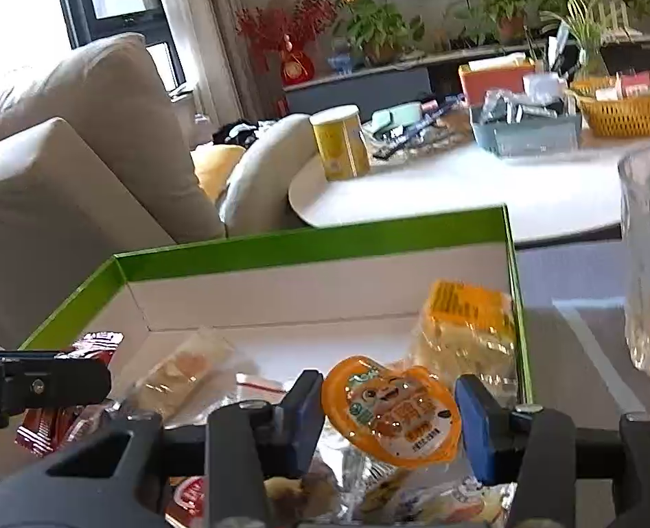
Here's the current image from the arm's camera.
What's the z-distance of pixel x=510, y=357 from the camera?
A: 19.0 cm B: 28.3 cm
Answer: A
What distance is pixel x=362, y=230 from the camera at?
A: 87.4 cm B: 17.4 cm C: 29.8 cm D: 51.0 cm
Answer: C
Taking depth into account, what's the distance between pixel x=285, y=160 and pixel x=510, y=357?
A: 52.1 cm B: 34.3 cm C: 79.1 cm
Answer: C
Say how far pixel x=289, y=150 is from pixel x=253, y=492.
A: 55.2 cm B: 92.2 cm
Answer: B
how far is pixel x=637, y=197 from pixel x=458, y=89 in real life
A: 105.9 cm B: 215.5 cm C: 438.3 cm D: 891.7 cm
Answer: B
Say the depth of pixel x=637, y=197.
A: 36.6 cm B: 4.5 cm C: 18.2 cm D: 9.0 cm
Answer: C
